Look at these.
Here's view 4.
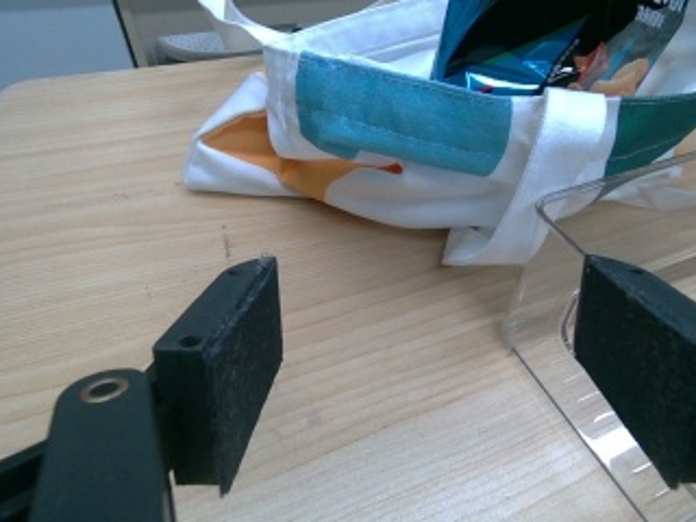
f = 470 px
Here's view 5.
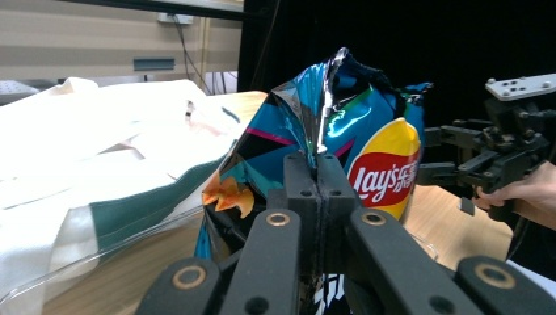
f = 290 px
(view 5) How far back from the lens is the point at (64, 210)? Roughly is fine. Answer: It's roughly 162 mm from the lens.
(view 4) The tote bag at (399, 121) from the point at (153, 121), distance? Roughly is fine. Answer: Straight line: 269 mm.
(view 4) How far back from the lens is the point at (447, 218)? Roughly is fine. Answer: Somewhere near 240 mm.
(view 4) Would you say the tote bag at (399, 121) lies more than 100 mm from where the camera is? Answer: yes
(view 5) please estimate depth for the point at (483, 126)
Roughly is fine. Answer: It's 346 mm away.
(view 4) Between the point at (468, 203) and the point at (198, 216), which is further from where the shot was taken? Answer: The farther one is the point at (198, 216).
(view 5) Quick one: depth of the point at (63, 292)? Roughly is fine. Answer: Close to 226 mm.
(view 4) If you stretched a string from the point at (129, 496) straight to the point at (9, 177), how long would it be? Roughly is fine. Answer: About 361 mm, straight-line.
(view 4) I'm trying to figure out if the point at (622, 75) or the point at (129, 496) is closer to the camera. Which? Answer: Closer: the point at (129, 496)
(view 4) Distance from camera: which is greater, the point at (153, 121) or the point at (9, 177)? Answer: The point at (153, 121), by depth.
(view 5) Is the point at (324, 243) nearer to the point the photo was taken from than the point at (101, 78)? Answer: yes
